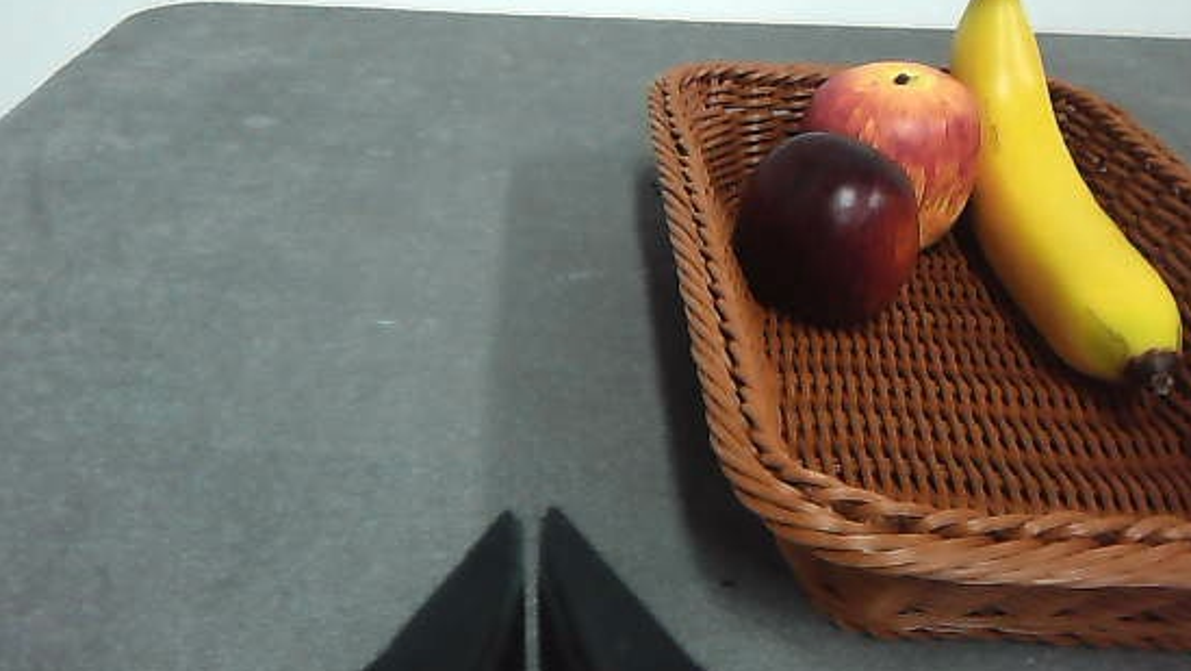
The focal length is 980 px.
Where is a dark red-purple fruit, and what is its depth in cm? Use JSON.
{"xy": [831, 224], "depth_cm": 32.7}
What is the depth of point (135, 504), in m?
0.282
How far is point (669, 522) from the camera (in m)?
0.285
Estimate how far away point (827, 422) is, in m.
0.312
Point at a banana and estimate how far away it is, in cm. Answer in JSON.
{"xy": [1051, 194], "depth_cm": 36.1}
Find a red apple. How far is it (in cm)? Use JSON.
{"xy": [901, 133], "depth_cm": 36.3}
